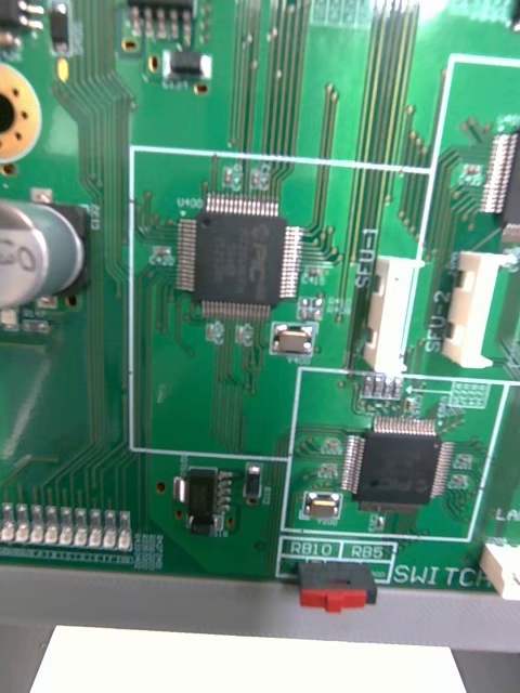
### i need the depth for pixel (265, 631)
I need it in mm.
63 mm.

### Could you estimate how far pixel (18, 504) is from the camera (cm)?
5.7 cm.

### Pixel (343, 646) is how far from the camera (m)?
0.237 m.

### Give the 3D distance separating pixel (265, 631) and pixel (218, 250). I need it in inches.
2.2 in.

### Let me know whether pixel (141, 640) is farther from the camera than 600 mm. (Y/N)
N.

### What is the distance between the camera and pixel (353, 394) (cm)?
5.3 cm.

